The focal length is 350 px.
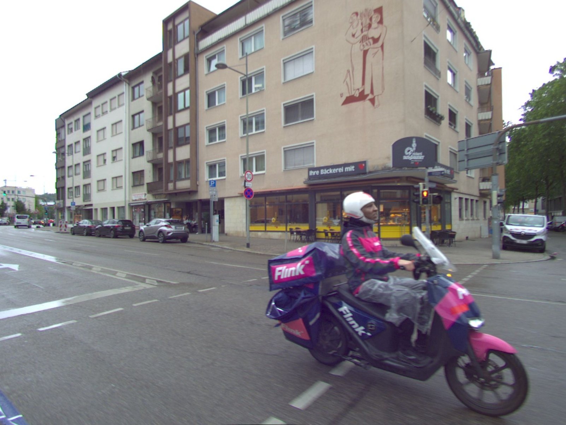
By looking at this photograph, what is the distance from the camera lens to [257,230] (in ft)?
79.8

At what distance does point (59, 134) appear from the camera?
5029cm

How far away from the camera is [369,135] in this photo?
19033 mm

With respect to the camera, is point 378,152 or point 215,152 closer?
point 378,152

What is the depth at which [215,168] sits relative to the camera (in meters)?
28.1

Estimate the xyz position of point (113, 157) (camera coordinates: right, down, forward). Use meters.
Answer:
(-19.14, -6.07, 38.78)

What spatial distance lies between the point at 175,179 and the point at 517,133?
1888 inches

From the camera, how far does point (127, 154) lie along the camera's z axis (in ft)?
119

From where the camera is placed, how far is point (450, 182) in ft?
70.6

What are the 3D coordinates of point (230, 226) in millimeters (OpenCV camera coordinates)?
(-3989, 979, 26215)

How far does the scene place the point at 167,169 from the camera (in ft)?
102

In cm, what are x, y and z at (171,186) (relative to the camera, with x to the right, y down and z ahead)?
(-982, -220, 3064)

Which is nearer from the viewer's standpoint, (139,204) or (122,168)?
(139,204)

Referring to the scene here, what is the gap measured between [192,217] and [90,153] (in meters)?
19.6

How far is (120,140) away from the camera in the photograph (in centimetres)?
3755

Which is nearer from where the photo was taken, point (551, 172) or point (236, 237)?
point (236, 237)

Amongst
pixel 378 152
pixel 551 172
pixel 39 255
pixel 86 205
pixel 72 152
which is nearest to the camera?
pixel 39 255

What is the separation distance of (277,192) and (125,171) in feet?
70.3

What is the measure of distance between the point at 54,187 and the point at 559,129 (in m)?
65.8

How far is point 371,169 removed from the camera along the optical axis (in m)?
18.9

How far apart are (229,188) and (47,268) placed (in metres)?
16.9

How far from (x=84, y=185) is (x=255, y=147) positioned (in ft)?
101

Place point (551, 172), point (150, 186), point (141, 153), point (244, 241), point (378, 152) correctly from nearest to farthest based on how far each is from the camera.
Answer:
point (378, 152), point (244, 241), point (150, 186), point (141, 153), point (551, 172)
